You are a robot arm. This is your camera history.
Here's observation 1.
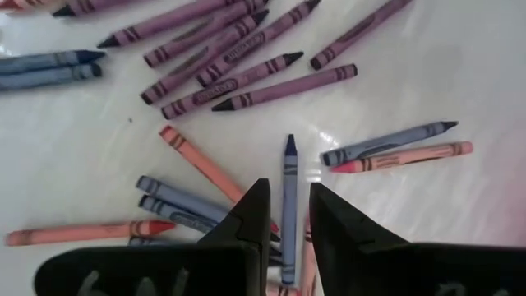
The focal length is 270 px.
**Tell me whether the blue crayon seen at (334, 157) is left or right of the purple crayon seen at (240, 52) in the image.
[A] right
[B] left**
[A] right

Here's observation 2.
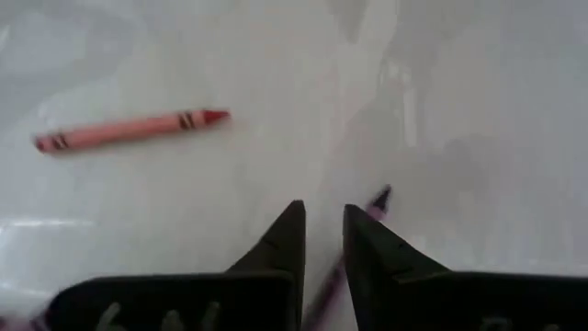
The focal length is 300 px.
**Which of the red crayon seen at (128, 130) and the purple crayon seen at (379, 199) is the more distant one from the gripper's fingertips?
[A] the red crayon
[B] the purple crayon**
[A] the red crayon

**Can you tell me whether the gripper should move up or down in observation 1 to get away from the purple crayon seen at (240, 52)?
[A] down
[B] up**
[A] down

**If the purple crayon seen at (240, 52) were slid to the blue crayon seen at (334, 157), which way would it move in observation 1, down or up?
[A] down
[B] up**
[A] down

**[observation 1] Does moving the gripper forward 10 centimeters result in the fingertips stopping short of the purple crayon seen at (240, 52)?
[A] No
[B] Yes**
[A] No

